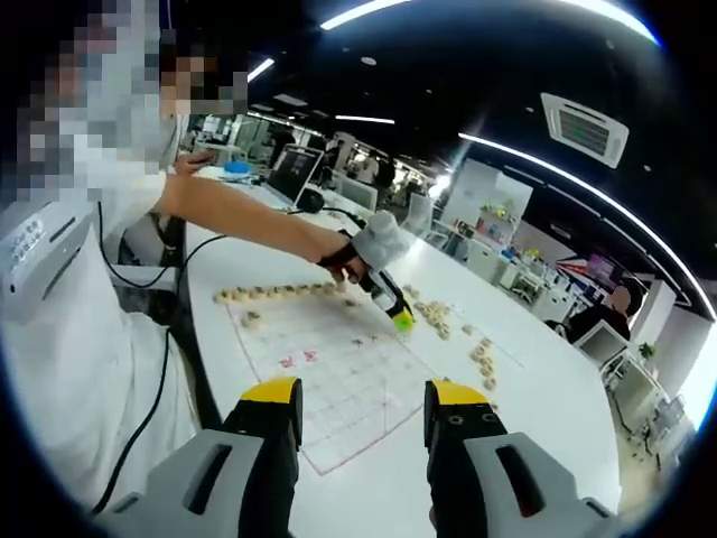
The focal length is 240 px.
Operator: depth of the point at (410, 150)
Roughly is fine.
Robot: Approximately 463 centimeters
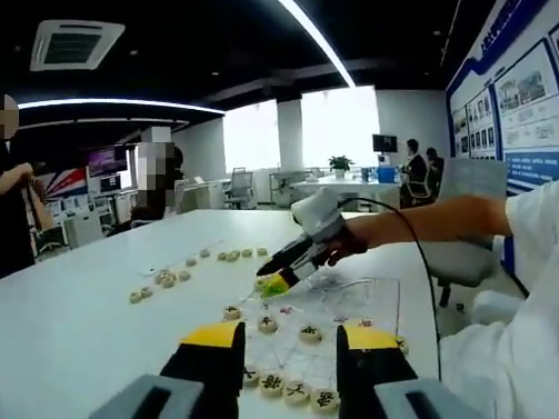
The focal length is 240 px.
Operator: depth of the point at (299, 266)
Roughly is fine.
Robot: Approximately 37 centimeters
